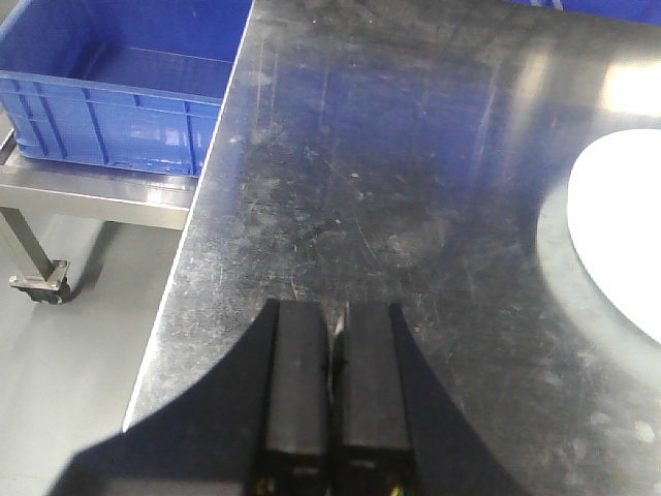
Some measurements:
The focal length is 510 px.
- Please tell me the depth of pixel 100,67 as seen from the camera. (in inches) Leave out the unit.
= 39.5
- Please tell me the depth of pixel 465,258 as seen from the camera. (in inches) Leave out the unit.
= 11.9
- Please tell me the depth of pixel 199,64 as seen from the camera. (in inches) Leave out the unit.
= 41.1
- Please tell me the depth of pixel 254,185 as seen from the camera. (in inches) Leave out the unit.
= 12.5
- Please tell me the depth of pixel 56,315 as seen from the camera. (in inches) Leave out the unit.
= 44.5
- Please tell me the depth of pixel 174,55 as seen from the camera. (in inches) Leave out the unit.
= 41.4
